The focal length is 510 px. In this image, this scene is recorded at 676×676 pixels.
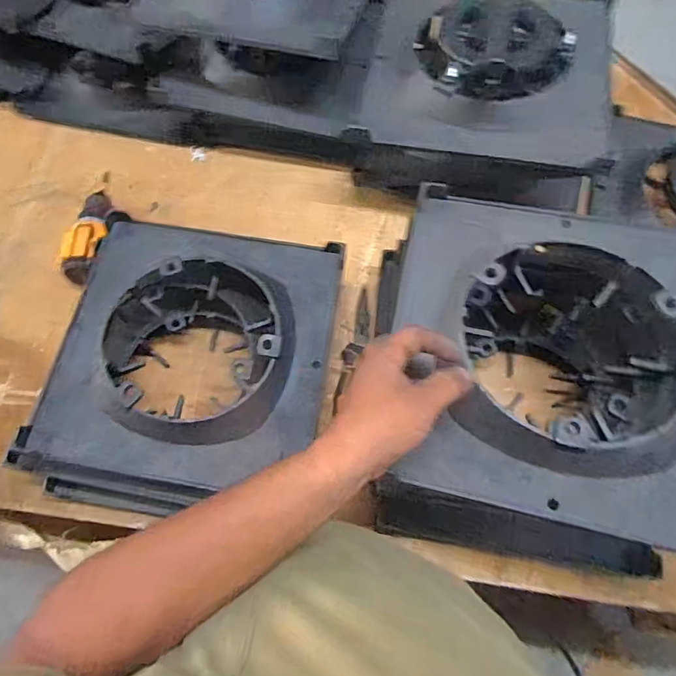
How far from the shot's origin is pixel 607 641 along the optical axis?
4.183ft

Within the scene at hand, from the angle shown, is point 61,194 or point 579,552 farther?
point 61,194

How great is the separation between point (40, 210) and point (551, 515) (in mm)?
762

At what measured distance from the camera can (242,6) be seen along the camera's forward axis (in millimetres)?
640

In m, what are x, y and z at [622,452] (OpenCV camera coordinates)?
(0.219, 0.087, 0.414)

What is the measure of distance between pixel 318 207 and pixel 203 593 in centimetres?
54.6

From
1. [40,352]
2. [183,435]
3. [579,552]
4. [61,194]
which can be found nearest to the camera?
[183,435]

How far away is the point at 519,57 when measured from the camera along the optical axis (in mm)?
593

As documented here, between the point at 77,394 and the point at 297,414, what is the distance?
0.234m

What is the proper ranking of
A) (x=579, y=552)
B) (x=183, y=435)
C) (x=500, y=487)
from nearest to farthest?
1. (x=500, y=487)
2. (x=183, y=435)
3. (x=579, y=552)

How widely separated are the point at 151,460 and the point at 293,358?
0.178m

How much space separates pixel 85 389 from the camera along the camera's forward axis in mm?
523

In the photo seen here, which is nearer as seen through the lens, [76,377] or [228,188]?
[76,377]

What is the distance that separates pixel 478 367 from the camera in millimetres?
666

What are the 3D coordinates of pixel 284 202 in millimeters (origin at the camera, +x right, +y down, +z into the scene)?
(-81, -204, 743)

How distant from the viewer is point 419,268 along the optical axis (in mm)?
552

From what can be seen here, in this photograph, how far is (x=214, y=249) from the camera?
609 mm

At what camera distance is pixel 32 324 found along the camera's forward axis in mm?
672

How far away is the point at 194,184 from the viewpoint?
752 mm

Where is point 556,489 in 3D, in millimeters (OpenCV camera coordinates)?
(169, 117, 416)

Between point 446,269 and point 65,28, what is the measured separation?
736 millimetres

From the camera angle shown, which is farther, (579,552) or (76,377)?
(579,552)

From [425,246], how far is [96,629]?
1.429ft
